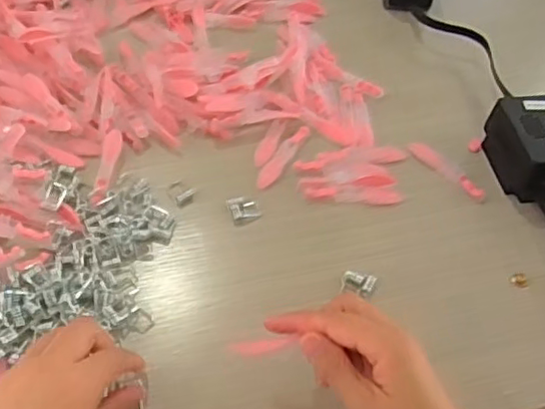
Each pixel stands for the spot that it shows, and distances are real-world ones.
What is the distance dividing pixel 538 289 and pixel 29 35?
48.2 cm

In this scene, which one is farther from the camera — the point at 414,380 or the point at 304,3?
the point at 304,3

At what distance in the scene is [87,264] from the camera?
1.380 feet

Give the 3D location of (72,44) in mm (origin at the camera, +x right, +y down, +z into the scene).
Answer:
(-192, -154, 564)

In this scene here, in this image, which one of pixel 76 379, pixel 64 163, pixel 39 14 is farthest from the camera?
pixel 39 14

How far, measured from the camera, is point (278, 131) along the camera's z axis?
1.700 feet

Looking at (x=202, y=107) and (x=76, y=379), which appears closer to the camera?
(x=76, y=379)

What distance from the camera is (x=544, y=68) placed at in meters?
0.690

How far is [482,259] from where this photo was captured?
46.3 cm

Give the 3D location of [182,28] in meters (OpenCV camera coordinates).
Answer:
(-0.091, -0.179, 0.600)

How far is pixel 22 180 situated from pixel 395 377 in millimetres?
318

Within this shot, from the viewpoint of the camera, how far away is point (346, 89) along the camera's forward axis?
55.2 centimetres

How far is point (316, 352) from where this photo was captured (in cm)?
33.4

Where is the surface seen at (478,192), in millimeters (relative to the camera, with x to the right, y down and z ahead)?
(169, -9, 492)

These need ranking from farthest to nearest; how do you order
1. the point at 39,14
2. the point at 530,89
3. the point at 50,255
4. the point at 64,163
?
the point at 530,89
the point at 39,14
the point at 64,163
the point at 50,255

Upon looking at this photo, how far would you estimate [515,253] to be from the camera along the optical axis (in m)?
0.459

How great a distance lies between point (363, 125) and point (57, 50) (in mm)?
286

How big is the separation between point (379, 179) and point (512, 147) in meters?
0.107

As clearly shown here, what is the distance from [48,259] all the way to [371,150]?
27.7 centimetres

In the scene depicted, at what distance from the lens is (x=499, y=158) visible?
0.502m

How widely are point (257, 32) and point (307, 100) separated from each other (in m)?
0.121

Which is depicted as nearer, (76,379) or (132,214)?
(76,379)

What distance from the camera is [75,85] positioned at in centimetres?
52.7
